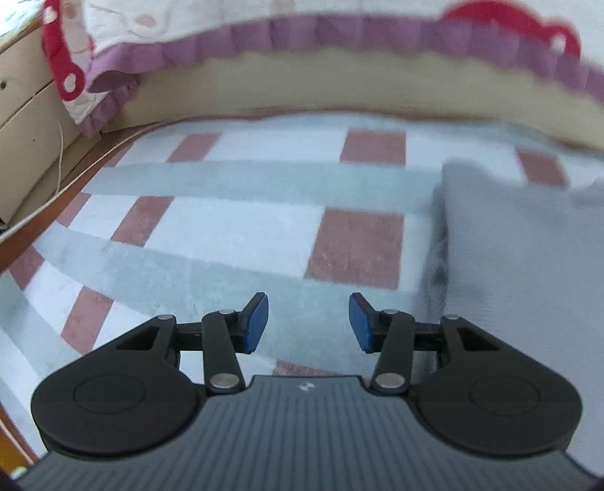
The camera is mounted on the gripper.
What is the distance between the camera and point <409, 204> (millimetres)? Leave out the unit.
258
From where this photo was taken, how far away is point <361, 48> (millimetres)? Leave out the unit.
283
At what distance from the camera does point <175, 423> appear (millimetres)? Leave out the unit.
45
Where along the depth axis is point <369, 133>, counting from the camera (millimetres)? Leave out the unit.
335
distance point <448, 146> and point <409, 204>
(Unit: millimetres) Leave out the unit.
126
